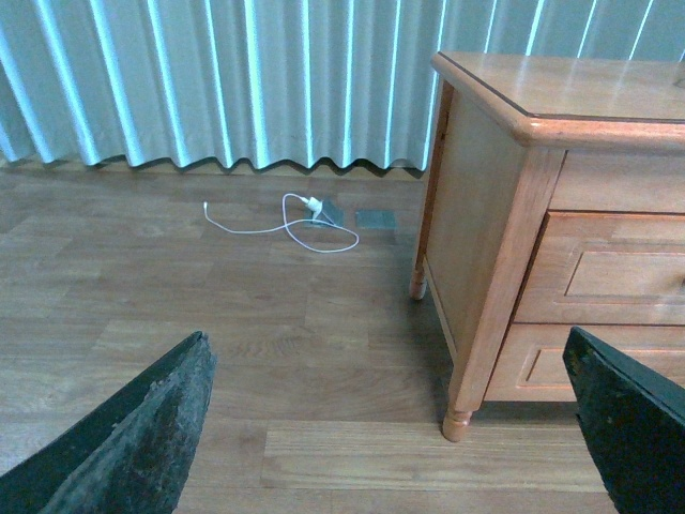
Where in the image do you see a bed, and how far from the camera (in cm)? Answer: No bed in view
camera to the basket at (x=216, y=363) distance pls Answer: Not in frame
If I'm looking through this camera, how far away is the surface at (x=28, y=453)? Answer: 64.4 centimeters
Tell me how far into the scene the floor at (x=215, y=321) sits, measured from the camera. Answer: 89.7 centimeters
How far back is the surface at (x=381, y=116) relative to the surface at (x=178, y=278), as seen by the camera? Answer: 43.9 centimeters
